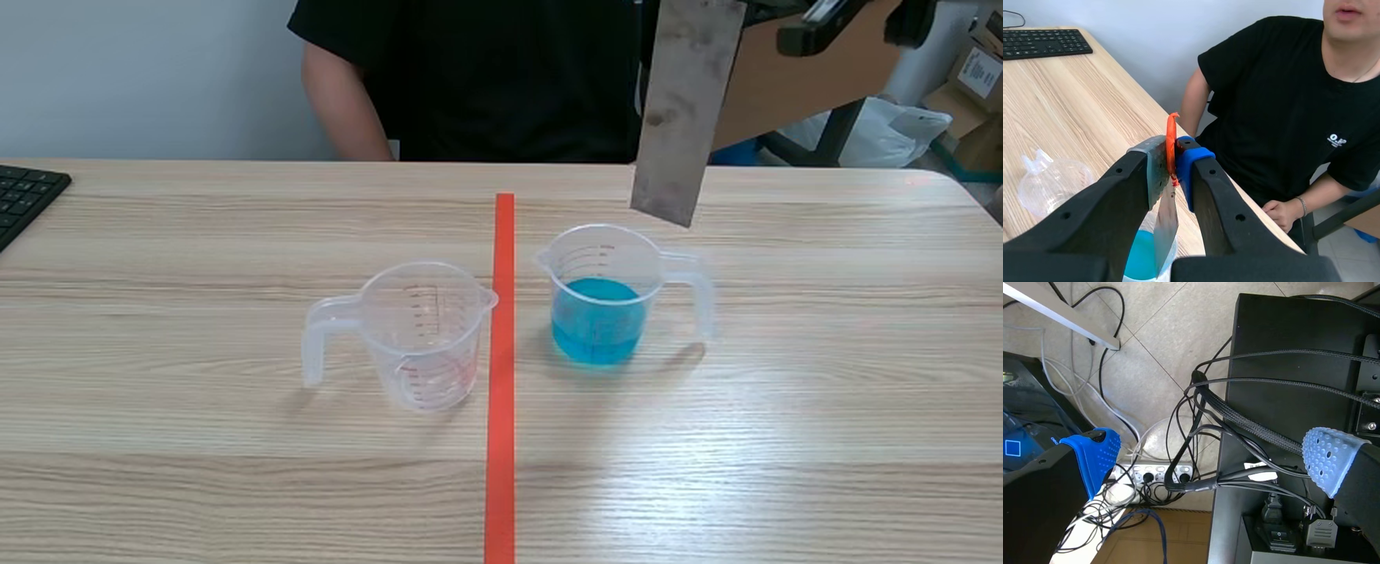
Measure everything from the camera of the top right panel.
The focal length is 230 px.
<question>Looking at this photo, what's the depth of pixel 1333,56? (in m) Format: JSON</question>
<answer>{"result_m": 0.505}</answer>
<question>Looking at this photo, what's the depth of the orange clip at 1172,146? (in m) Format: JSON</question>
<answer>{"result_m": 0.122}</answer>
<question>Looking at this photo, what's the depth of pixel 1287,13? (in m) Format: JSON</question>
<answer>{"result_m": 0.750}</answer>
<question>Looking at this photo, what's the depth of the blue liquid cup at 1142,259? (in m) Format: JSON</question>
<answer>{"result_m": 0.354}</answer>
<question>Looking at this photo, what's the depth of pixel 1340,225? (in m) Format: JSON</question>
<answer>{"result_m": 1.136}</answer>
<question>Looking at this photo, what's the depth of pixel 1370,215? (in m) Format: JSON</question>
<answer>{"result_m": 1.012}</answer>
